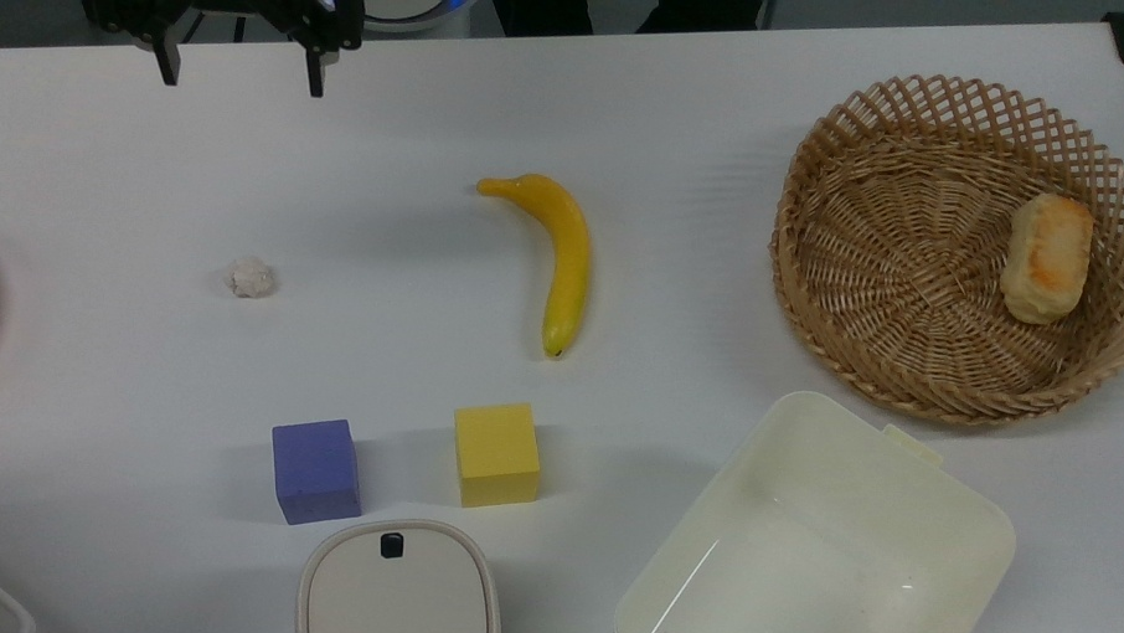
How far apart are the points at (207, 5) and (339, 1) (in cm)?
7.4
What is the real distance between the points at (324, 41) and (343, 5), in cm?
3.2
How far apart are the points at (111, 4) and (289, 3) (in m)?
0.097
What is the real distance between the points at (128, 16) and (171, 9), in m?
0.036
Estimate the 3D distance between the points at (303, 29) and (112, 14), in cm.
10.6
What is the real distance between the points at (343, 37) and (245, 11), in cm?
5.5
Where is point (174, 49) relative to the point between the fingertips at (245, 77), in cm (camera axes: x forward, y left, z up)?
-1.2, 4.0, 1.3
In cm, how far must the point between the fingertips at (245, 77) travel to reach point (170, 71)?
4.4
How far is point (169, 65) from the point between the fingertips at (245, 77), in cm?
4.5
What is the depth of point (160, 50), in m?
0.643
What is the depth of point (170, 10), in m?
0.605
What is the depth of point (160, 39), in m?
0.638
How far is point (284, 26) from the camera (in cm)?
61.3
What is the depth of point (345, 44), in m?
0.628
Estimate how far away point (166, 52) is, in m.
0.648
